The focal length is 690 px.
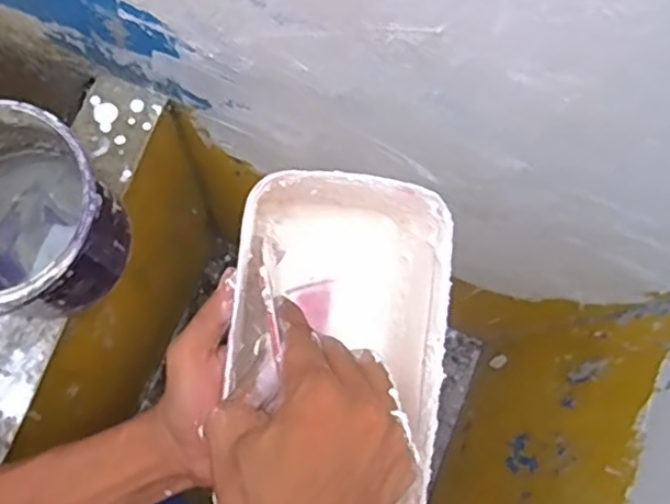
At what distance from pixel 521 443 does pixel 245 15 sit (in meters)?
0.811

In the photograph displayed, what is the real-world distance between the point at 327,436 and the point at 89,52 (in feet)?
2.141

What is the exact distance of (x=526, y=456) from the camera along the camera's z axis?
1068 millimetres

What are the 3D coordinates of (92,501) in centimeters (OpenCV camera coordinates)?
(-14.4, 14.8, 39.3)

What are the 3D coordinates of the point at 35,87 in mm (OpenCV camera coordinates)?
(-445, -244, 973)

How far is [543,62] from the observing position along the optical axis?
481 mm

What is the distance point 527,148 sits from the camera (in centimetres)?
61.0

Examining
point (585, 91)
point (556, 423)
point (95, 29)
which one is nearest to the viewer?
point (585, 91)

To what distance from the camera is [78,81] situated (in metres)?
0.895

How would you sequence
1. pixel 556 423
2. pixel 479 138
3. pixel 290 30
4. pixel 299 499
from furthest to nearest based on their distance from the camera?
pixel 556 423 > pixel 479 138 > pixel 290 30 > pixel 299 499

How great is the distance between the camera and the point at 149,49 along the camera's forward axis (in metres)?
0.703

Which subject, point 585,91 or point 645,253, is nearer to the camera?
point 585,91

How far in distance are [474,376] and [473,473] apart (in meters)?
0.284

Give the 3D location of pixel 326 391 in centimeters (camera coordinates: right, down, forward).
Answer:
(-0.4, 5.6, 27.5)

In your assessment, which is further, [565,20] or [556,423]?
[556,423]

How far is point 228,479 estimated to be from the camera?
282 mm

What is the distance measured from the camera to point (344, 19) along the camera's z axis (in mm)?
513

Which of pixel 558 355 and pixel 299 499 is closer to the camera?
pixel 299 499

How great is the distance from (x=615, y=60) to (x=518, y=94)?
0.280ft

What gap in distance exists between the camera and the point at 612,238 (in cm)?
73.9

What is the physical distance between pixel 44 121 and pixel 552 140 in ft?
1.477

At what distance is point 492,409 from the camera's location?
4.179ft

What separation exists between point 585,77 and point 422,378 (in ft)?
0.799
